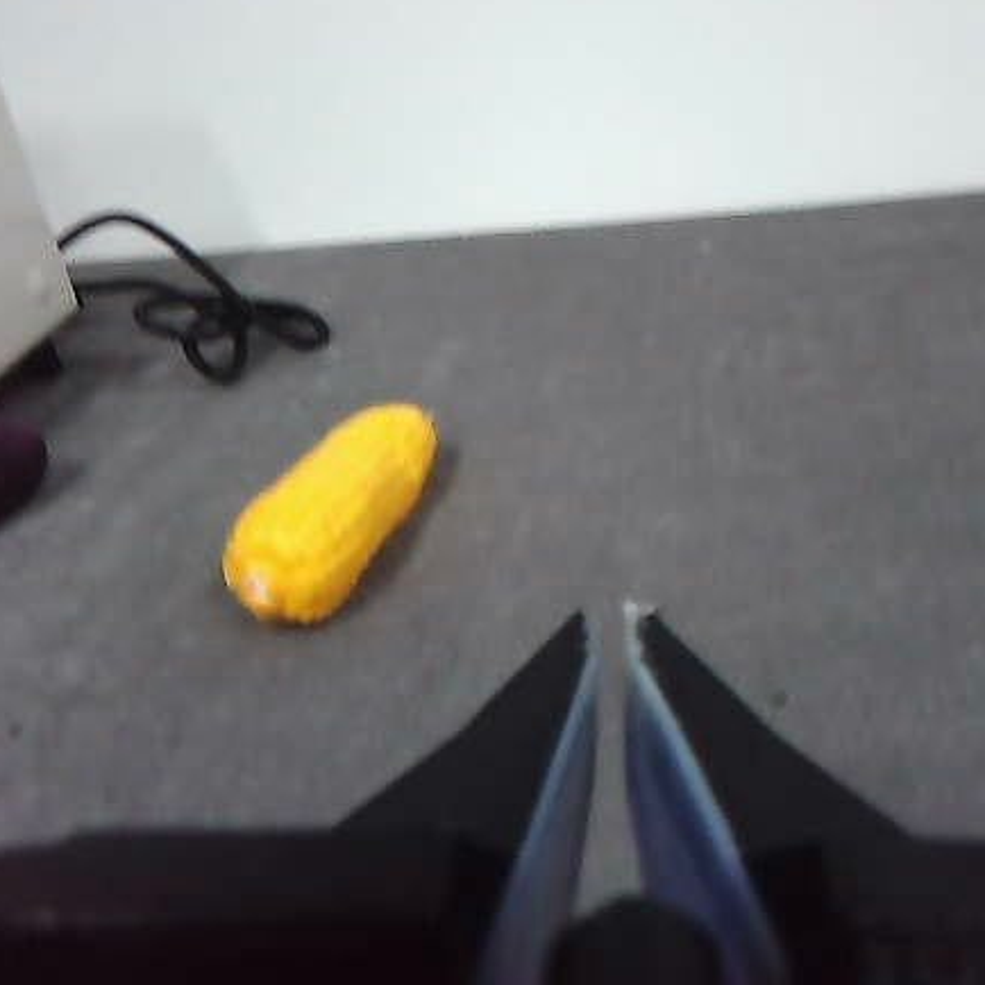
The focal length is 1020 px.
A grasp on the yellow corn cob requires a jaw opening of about 43 mm.
